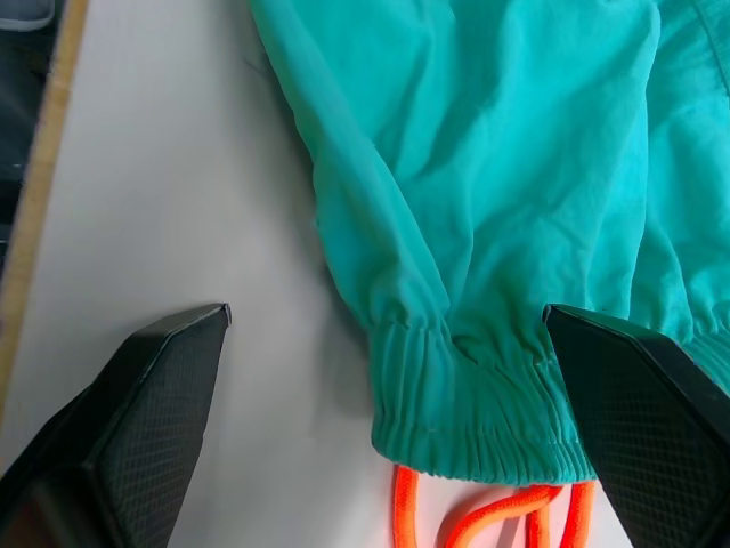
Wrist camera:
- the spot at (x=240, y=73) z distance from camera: 109 millimetres
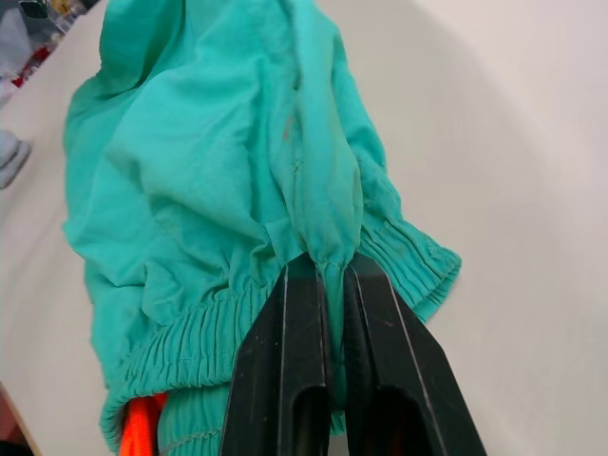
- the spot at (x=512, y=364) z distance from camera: 107 millimetres
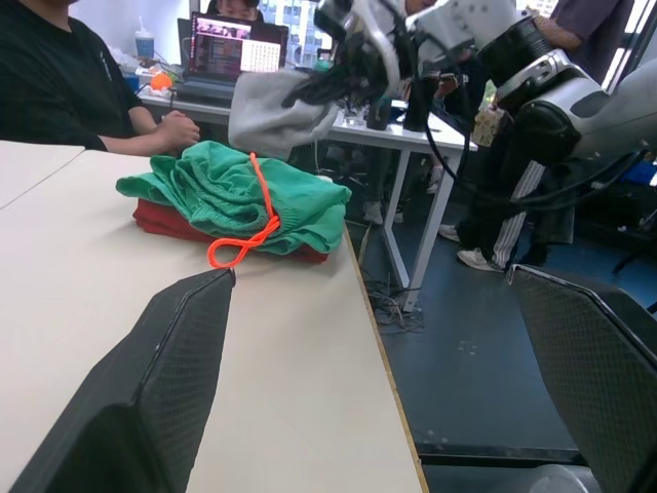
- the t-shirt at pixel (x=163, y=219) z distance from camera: 421 millimetres
